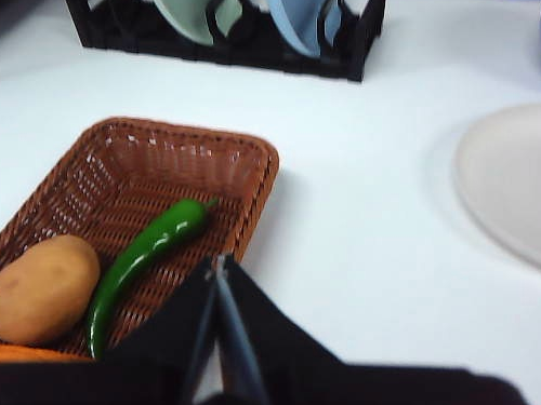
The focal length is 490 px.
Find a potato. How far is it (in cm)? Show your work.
Pixel: (39, 297)
Edge pixels: (17, 258), (71, 328)
Size in pixels = sqrt((71 - 17)**2 + (328 - 258)**2) = 88 px
Real size ~ 6.5 cm
Depth = focal length * real size / size in pixels = 490 * 6.5 / 88 = 36.2 cm
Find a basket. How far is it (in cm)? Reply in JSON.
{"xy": [128, 167], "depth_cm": 49.1}
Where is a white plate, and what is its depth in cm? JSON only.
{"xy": [505, 153], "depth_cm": 46.0}
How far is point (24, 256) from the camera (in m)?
0.369
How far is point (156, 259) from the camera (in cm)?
40.3
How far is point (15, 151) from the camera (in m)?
0.571
